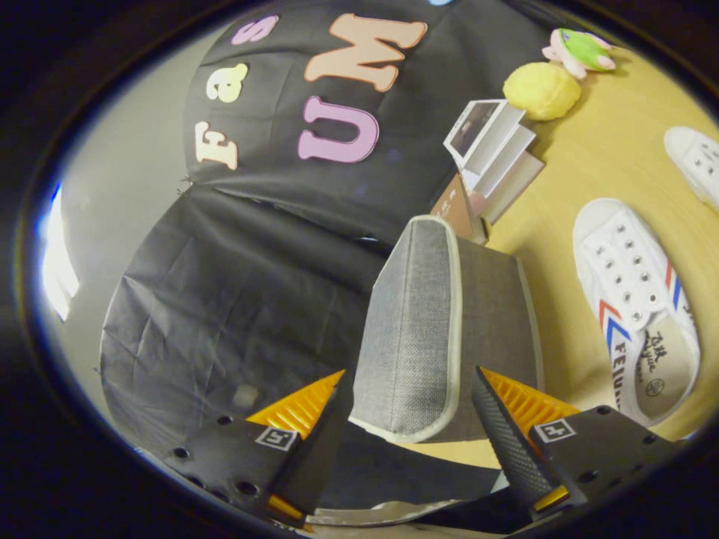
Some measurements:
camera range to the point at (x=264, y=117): 0.765 m
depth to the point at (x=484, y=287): 0.241 m
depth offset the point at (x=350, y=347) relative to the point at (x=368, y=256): -0.218 m
